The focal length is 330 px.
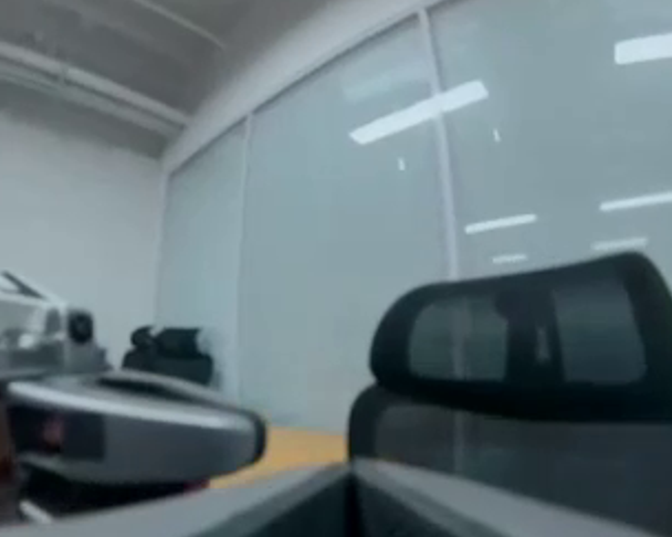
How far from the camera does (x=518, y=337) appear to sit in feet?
1.131

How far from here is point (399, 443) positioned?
0.439 m

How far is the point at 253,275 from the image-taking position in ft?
5.066

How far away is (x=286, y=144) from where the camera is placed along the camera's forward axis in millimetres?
1569

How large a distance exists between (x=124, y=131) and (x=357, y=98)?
2.144 m

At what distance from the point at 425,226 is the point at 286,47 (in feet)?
4.796

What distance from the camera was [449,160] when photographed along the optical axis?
102.2cm

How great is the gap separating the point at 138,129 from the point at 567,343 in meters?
3.157

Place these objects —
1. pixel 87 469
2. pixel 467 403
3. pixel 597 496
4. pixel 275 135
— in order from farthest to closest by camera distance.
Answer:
pixel 275 135, pixel 467 403, pixel 597 496, pixel 87 469

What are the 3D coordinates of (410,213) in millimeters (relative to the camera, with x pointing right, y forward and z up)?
(241, 1076, 184)

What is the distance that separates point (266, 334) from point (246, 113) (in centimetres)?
127.9

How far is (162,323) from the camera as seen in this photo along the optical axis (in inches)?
84.67

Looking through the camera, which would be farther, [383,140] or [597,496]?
[383,140]

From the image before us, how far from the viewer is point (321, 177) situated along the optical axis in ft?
4.489

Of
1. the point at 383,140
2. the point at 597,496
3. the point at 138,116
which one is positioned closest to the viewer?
the point at 597,496

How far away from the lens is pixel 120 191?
2.320 meters

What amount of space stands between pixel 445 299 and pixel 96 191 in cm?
268.7

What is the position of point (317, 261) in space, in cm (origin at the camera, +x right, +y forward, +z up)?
(-7.3, 129.9, 2.7)

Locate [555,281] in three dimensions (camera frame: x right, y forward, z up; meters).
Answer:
(0.248, 0.335, -0.011)

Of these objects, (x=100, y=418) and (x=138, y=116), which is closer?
(x=100, y=418)

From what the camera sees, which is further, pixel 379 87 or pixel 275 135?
pixel 275 135

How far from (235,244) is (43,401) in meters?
1.653

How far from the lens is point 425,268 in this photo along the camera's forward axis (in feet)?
3.298
